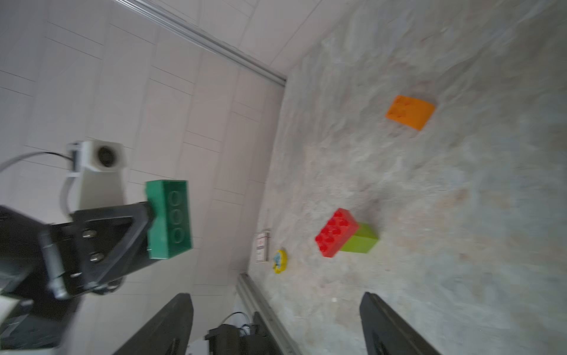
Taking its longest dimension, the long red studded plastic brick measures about 7.0 centimetres.
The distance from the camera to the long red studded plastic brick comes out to 28.0 centimetres.
